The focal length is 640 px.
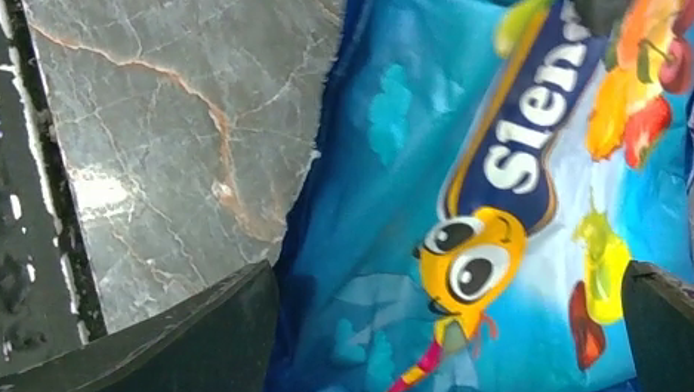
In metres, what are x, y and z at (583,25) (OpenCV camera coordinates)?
(0.050, -0.036, 0.128)

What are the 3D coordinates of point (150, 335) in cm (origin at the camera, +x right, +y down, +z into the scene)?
(-2.9, 2.1, 10.4)

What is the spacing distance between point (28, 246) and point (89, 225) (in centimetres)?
1.7

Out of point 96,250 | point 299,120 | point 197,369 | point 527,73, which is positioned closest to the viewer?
point 197,369

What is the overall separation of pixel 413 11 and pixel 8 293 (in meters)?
0.144

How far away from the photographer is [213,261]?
0.707 feet

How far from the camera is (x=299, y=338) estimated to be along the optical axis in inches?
6.23

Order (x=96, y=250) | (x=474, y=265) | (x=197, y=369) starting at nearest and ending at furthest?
1. (x=197, y=369)
2. (x=474, y=265)
3. (x=96, y=250)

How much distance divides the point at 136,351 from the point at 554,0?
3.87 inches

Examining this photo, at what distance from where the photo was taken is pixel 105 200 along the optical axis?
0.211 m

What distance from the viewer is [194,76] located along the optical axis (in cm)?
22.9

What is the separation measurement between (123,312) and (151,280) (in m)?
0.012

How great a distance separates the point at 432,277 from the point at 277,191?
0.085 m

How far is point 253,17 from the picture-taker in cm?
24.0

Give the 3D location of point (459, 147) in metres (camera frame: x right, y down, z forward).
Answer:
(0.025, -0.011, 0.136)

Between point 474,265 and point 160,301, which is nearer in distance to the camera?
point 474,265

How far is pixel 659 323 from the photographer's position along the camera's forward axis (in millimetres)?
114

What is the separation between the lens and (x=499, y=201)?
0.149 m

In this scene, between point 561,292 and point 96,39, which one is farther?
point 96,39

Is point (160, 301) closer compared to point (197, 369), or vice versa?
point (197, 369)

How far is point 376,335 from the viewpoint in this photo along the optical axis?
0.165m

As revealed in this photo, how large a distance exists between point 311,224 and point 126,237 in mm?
90

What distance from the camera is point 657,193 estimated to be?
0.218m
